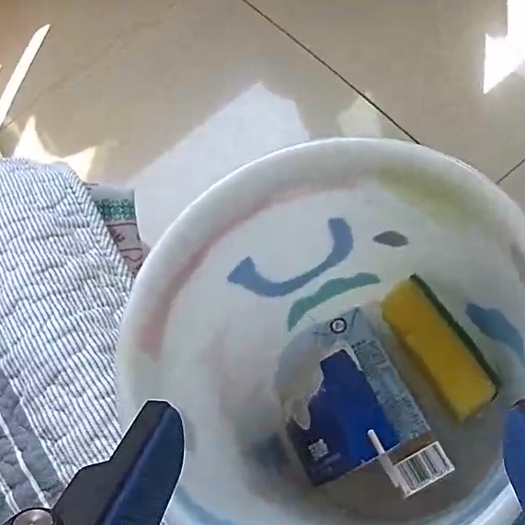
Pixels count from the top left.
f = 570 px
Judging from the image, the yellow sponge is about 91 mm long.
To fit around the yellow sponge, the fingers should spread 36 mm.
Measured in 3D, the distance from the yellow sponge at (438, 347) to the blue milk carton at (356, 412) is 61 mm.
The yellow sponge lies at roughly 328 mm from the camera.
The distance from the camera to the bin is 255 mm.
